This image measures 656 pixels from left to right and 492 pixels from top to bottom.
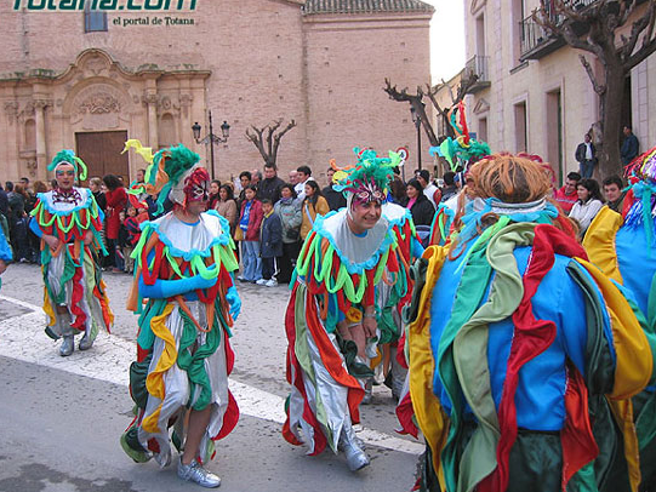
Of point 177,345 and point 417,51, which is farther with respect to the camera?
point 417,51

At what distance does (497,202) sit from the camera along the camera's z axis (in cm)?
255

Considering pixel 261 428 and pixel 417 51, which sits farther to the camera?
pixel 417 51

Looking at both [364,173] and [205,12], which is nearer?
[364,173]

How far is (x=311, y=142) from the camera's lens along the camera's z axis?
34275 millimetres

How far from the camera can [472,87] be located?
2287 cm

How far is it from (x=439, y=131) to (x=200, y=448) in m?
30.4

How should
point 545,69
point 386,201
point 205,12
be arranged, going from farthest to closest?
point 205,12, point 545,69, point 386,201

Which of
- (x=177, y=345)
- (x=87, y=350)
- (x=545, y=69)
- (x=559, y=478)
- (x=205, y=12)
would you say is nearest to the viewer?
(x=559, y=478)

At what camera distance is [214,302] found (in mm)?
4614

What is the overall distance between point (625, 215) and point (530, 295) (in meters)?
1.56

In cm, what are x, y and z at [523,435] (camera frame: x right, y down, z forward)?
(59, 58, 235)

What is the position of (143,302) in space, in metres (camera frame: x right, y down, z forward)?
(-1.12, 0.34, 4.73)

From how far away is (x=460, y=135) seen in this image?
312 inches

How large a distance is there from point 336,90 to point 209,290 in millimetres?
30422

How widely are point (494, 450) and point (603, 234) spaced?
4.97 ft

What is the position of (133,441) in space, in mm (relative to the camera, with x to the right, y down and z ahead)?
(-1154, 1165, 4612)

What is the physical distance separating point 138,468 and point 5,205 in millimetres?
13113

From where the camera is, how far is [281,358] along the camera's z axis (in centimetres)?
761

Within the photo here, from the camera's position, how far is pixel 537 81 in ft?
62.6

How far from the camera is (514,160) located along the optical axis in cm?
255

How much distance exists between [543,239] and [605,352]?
0.38 meters

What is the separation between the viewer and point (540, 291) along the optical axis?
2360 millimetres
